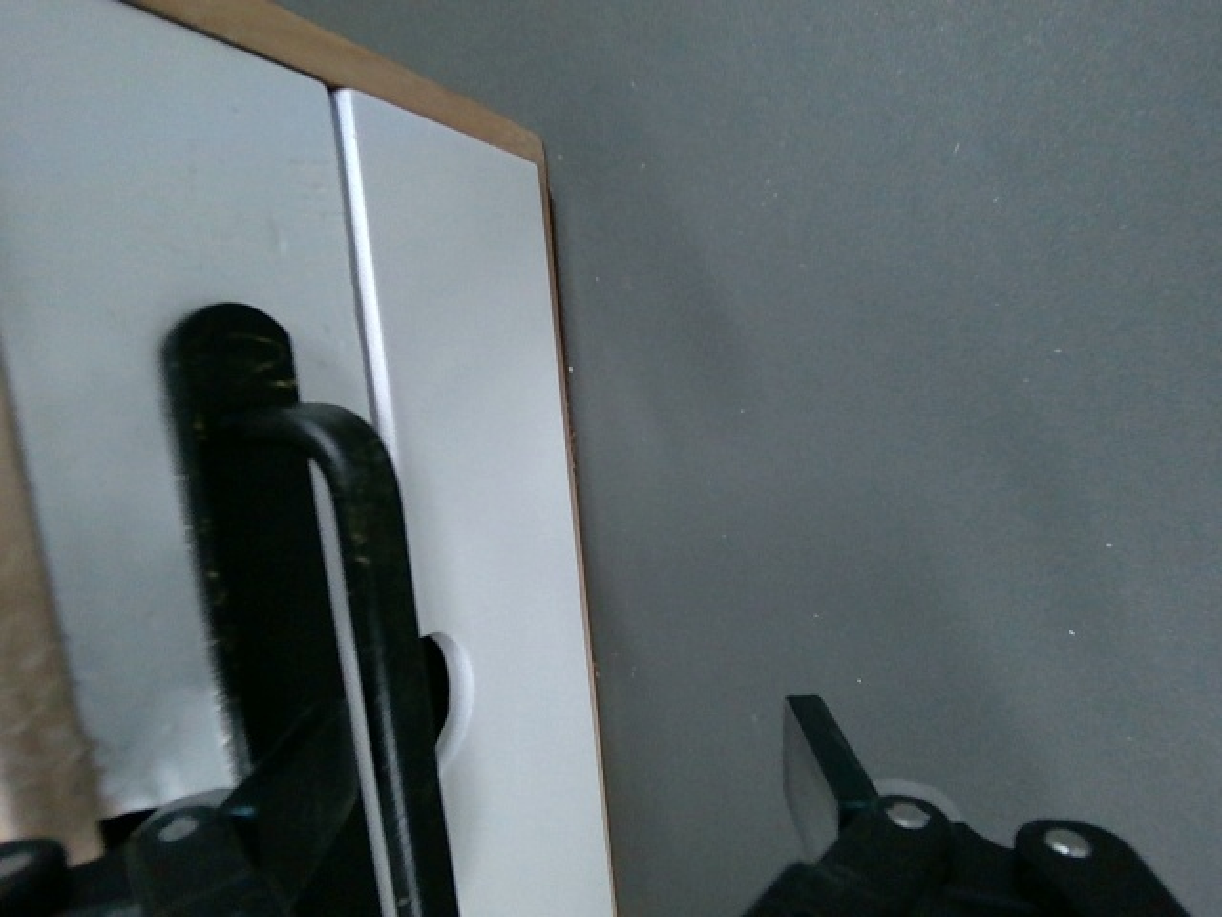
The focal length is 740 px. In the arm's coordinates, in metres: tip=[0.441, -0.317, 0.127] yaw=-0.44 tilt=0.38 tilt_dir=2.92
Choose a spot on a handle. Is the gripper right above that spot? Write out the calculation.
Handle: pixel (363, 631)
Spot straight below the gripper: (715, 570)
Offset right in the image ≈ -0.028 m
Offset up in the image ≈ 0.036 m (measured in the arm's xy plane; from this camera angle, the point appears below the landing spot)
Image right, in the arm's axes = (cos(yaw), sin(yaw)) = (cos(-0.44), sin(-0.44)) = (0.905, -0.426)
Image up, in the arm's axes = (-sin(yaw), cos(yaw)) = (0.426, 0.905)
Move = offset right × image right + offset up × image up = -0.028 × (0.905, -0.426) + 0.036 × (0.426, 0.905) = (-0.010, 0.045) m
New position = tip + move = (0.441, -0.317) + (-0.010, 0.045) = (0.431, -0.272) m
Length of the move = √((-0.010)² + 0.045²) = 0.046 m
Lined up (within 0.02 m)? 0.046 ≥ 0.02, so no
